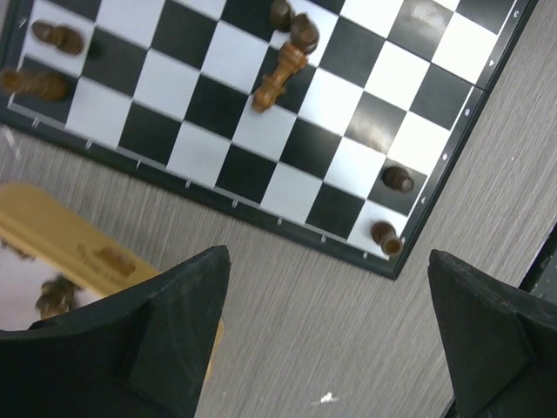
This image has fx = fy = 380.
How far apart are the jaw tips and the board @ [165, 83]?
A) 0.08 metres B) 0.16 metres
B
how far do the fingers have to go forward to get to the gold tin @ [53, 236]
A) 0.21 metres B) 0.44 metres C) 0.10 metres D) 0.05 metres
D
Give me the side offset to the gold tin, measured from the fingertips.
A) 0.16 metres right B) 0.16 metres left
B
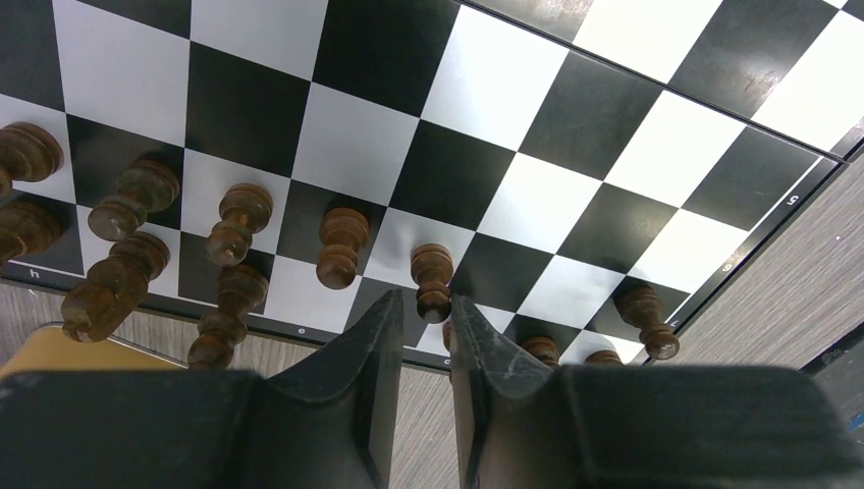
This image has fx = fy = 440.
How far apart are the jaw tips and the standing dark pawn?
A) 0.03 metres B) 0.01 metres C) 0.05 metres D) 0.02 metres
B
